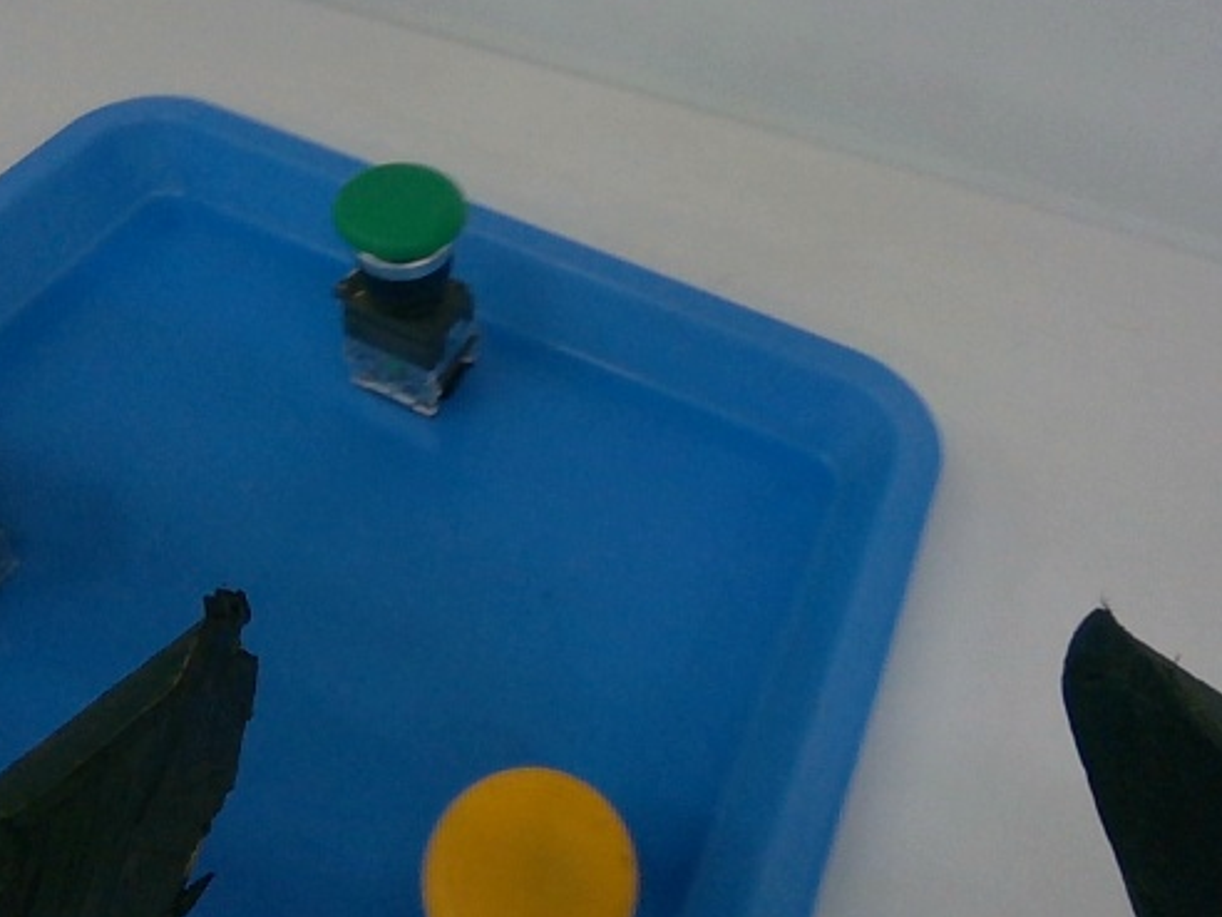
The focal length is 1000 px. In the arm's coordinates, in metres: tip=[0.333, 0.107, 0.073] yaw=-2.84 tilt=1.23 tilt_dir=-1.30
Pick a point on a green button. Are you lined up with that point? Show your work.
Green button: pixel (398, 214)
Where the gripper would land if lowered vertically: (574, 914)
Error right in the image ≈ -0.053 m
Error up in the image ≈ 0.178 m
Image right, in the arm's axes = (cos(yaw), sin(yaw)) = (cos(-2.84), sin(-2.84)) = (-0.955, -0.297)
Image up, in the arm's axes = (-sin(yaw), cos(yaw)) = (0.297, -0.955)
Move = error right × image right + error up × image up = -0.053 × (-0.955, -0.297) + 0.178 × (0.297, -0.955) = (0.103, -0.154) m
Goal = tip + move = (0.333, 0.107) + (0.103, -0.154) = (0.436, -0.047) m
Length of the move = √(0.103² + (-0.154)²) = 0.185 m
Lined up (within 0.02 m)? 0.185 ≥ 0.02, so no
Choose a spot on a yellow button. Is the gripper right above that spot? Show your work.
Yellow button: pixel (527, 880)
Where the gripper would land if lowered vertically: (574, 914)
Error right in the image ≈ -0.009 m
Error up in the image ≈ 0.006 m
Image right, in the arm's axes = (cos(yaw), sin(yaw)) = (cos(-2.84), sin(-2.84)) = (-0.955, -0.297)
Image up, in the arm's axes = (-sin(yaw), cos(yaw)) = (0.297, -0.955)
Move = error right × image right + error up × image up = -0.009 × (-0.955, -0.297) + 0.006 × (0.297, -0.955) = (0.010, -0.003) m
Goal = tip + move = (0.333, 0.107) + (0.010, -0.003) = (0.343, 0.104) m
Length of the move = √(0.010² + (-0.003)²) = 0.010 m
Lined up (within 0.02 m)? 0.010 < 0.02, so yes
